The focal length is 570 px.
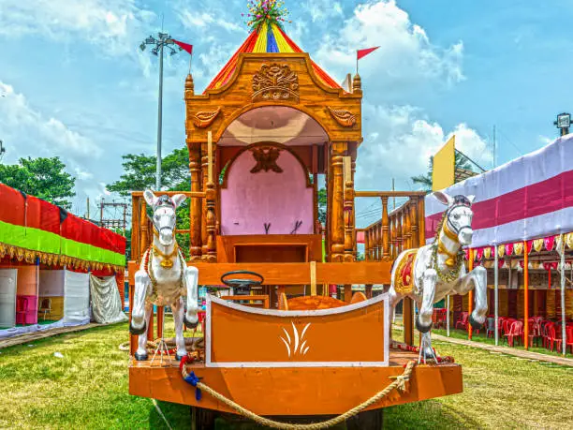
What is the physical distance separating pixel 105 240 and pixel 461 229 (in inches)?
870

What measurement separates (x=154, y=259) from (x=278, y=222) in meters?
5.71

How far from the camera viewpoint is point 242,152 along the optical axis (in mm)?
10359

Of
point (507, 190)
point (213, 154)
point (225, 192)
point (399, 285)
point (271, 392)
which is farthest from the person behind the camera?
point (507, 190)

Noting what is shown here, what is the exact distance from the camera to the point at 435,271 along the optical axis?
4.87m

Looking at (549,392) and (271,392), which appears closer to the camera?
(271,392)

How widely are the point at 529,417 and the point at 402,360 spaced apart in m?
3.00

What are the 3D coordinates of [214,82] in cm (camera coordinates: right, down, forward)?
(-107, -197, 841)

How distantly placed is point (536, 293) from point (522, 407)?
15240 millimetres

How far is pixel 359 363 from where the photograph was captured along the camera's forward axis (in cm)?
460

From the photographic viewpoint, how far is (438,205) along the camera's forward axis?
19.0 meters

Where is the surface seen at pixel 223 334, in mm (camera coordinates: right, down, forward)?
(-513, 973, 4586)

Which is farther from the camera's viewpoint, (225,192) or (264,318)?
(225,192)

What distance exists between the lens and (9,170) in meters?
41.0

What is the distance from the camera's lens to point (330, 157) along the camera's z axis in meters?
8.23

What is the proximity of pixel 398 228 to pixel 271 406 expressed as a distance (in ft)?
13.5

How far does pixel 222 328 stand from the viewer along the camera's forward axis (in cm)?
459

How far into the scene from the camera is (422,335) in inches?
193

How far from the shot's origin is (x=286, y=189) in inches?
414

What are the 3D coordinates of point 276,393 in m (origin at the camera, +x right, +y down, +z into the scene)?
(-0.08, 1.42, 4.50)

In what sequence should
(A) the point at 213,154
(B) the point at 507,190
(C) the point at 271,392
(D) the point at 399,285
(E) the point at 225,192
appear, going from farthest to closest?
(B) the point at 507,190 > (E) the point at 225,192 > (A) the point at 213,154 > (D) the point at 399,285 > (C) the point at 271,392

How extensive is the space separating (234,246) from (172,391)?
3.97 m

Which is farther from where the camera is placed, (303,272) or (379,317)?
(303,272)
